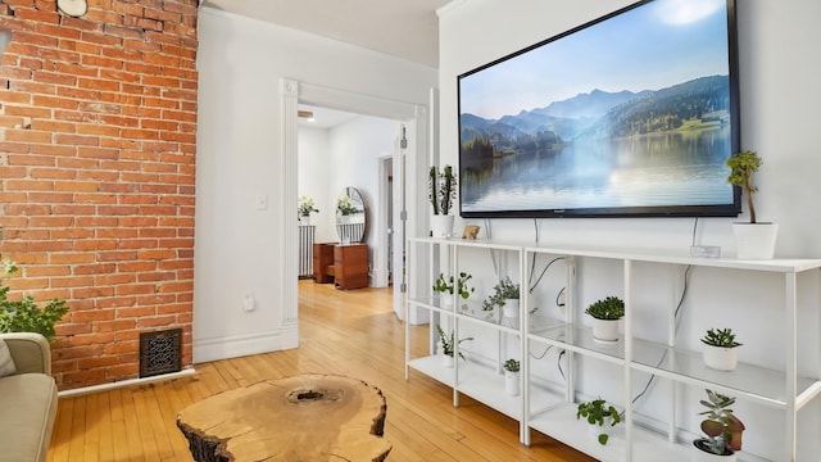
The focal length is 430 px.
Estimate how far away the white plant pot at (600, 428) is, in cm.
183.6
